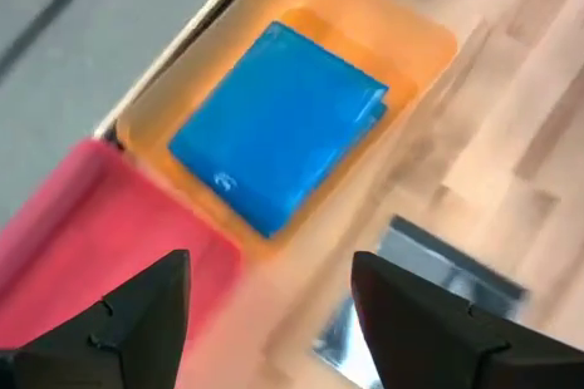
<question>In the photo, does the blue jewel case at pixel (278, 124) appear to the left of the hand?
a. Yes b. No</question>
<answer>b</answer>
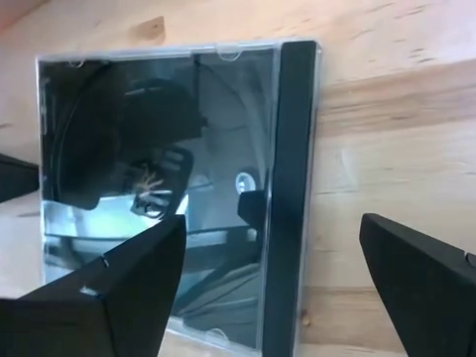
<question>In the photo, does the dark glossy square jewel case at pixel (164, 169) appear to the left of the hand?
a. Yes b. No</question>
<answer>a</answer>
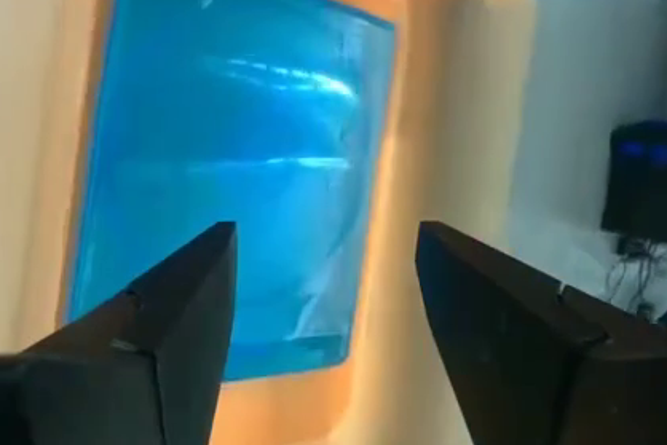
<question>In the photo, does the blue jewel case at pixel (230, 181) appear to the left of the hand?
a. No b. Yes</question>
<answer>b</answer>
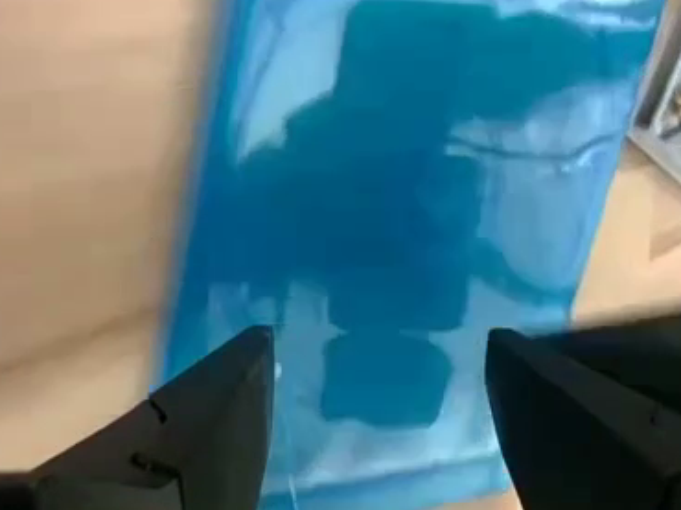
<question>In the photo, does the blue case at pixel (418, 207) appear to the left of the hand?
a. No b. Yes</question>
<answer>a</answer>
